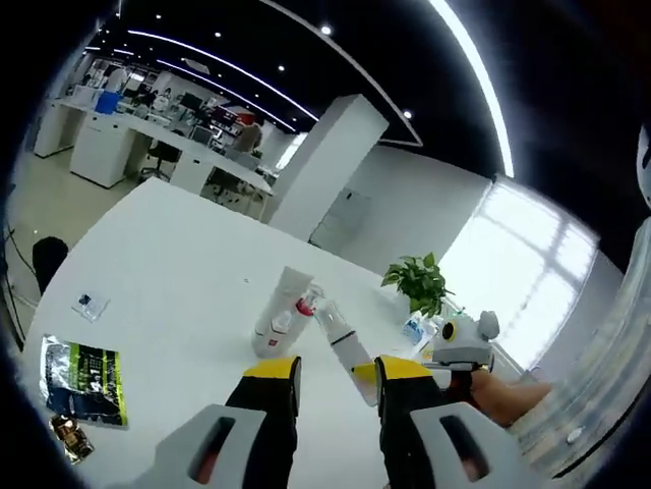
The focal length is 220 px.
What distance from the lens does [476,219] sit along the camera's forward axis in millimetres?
2192

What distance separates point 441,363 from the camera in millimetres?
226

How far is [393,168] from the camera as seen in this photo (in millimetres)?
3275

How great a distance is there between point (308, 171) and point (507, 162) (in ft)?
7.774

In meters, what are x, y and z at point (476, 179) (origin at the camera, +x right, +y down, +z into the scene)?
(1.875, -1.036, 2.271)

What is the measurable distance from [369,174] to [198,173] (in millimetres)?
2786

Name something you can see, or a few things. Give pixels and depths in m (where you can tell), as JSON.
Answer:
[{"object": "green foil packet", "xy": [81, 369]}, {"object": "small white bottle", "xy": [277, 328], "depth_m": 0.351}, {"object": "small card", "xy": [86, 304]}, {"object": "red collar", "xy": [303, 306], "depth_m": 0.386}, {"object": "white table", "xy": [163, 265], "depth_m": 0.379}, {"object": "potted green plant", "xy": [415, 285], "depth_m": 1.033}]

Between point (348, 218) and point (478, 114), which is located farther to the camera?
point (348, 218)

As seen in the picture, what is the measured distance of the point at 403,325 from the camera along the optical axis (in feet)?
3.319

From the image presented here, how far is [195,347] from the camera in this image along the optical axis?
287mm

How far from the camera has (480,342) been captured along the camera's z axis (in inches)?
7.56

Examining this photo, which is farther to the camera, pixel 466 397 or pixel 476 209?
pixel 476 209

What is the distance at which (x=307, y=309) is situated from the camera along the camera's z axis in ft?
1.277

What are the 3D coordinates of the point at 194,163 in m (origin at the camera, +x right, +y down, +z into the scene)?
(-1.393, -0.934, 1.645)

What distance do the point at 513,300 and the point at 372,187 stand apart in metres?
2.707

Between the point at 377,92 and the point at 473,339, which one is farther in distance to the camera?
the point at 377,92

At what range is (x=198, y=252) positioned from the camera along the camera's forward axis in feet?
1.709

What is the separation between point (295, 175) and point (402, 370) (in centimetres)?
278.5
